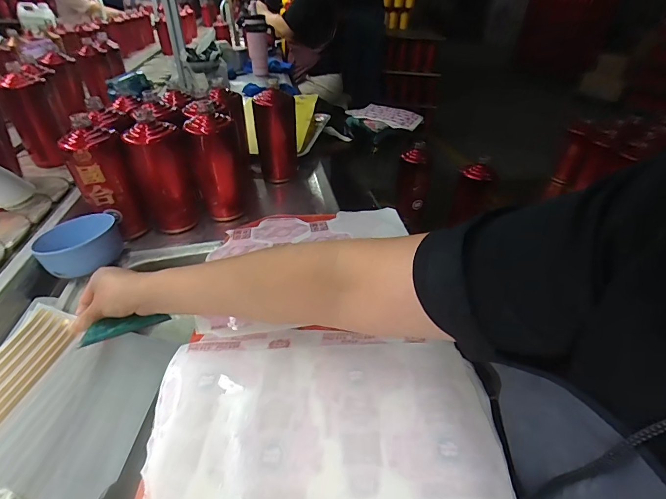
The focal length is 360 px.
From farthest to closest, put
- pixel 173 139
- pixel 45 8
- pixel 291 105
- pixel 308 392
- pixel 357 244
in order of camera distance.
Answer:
pixel 45 8
pixel 291 105
pixel 173 139
pixel 308 392
pixel 357 244

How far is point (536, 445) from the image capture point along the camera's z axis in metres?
0.29

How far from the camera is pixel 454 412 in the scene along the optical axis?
13.82 inches

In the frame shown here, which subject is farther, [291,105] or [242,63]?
[242,63]

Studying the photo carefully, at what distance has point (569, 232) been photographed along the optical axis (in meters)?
0.21

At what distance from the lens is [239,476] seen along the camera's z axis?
30.8 centimetres

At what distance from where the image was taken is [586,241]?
19.8cm

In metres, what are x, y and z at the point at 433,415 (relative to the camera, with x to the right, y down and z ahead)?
(0.095, 0.158, 0.347)

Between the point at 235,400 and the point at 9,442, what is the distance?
0.724 ft

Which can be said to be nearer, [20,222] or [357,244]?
[357,244]

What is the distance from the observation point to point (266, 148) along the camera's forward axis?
0.76 metres

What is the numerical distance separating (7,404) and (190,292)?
0.22 metres

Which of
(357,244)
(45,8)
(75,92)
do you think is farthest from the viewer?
(45,8)

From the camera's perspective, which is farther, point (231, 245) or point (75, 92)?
point (75, 92)

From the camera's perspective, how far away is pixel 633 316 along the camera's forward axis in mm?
182

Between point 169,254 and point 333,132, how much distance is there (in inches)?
29.00

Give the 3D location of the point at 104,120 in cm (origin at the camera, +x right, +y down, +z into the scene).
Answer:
(-36.8, -20.9, 58.8)

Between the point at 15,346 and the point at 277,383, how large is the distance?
11.95 inches

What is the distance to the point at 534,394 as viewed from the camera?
28.2 cm

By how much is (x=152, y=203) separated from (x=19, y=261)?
7.49 inches

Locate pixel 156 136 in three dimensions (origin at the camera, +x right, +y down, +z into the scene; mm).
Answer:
(-262, -168, 542)

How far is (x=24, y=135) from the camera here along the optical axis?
2.332ft

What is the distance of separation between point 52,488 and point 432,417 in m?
0.36
